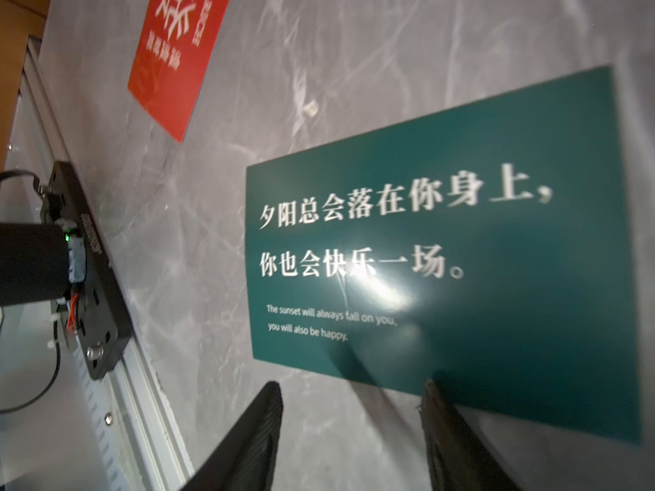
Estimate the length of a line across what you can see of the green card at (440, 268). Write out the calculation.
Physical span ≈ 14.7 cm
Edges: (247, 284), (630, 253)
Apparent span = √((630 − 247)² + (284 − 253)²) = 384 px
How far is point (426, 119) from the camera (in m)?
0.098
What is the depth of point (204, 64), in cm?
16.2
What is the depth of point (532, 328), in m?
0.082
